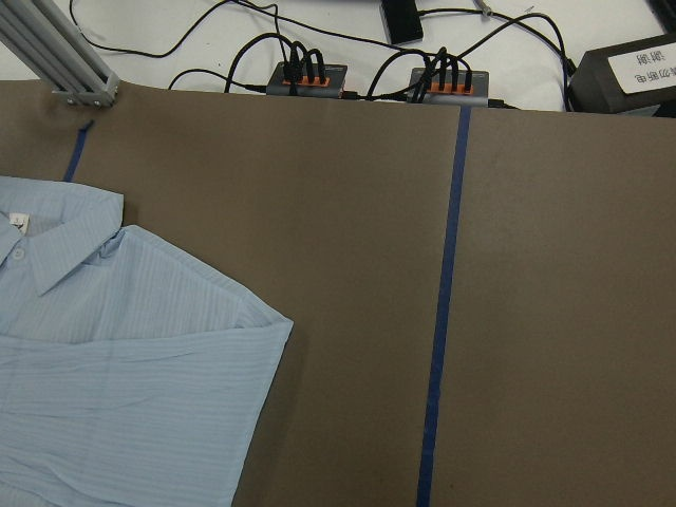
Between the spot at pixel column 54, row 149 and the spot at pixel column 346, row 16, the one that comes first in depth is the spot at pixel column 54, row 149.
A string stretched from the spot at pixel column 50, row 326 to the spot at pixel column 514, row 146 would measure 47.1 cm.
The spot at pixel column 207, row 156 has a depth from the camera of 50.2 cm.
